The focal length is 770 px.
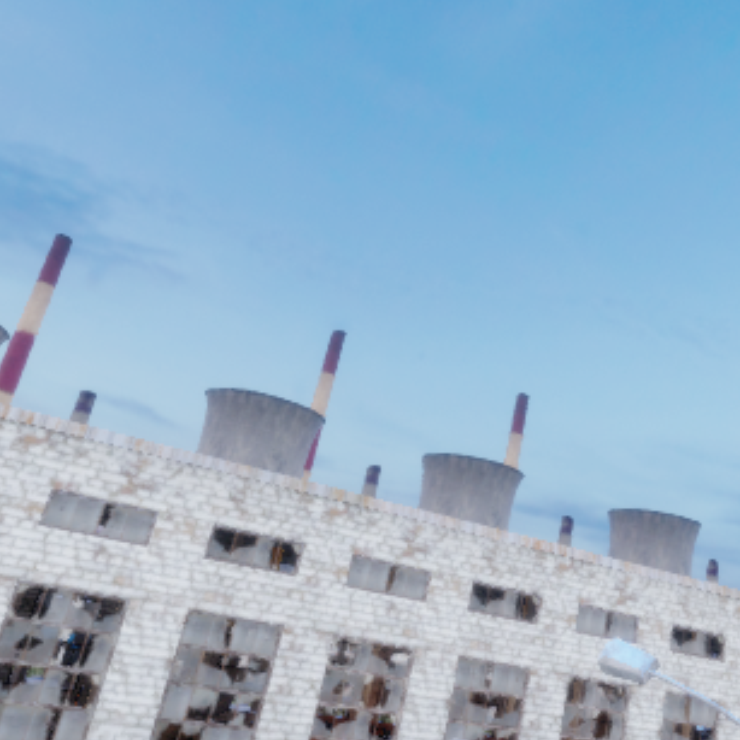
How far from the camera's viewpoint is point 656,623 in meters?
28.8

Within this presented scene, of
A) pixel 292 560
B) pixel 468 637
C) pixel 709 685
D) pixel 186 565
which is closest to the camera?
pixel 186 565

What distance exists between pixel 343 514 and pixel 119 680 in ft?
25.6

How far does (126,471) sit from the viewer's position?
24398 mm

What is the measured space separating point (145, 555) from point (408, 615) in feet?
27.8

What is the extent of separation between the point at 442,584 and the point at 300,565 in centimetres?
498

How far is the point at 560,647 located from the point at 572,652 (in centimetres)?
56

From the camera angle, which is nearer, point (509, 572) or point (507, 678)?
point (509, 572)

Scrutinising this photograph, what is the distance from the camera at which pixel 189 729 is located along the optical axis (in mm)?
35604

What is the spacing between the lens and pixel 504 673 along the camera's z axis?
150 ft

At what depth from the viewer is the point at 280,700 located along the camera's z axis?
2425 centimetres

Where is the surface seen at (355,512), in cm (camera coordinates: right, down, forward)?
(-27, 484, 2618)

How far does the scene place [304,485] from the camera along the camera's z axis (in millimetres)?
25622

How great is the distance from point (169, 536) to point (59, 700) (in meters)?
19.8

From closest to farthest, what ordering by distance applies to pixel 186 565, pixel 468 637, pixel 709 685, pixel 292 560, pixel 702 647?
pixel 186 565
pixel 468 637
pixel 709 685
pixel 292 560
pixel 702 647

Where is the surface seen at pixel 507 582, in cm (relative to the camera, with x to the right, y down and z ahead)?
(509, 775, 2730)

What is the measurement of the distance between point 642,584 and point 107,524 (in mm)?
26395

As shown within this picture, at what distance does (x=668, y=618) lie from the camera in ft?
95.3

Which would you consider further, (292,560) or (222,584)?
(292,560)

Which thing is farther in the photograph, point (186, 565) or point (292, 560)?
point (292, 560)

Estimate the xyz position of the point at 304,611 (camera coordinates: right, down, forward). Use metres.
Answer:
(-1.83, 7.70, 25.03)

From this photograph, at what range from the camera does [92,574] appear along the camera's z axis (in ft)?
77.2

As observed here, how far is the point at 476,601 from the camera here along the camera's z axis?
46061mm
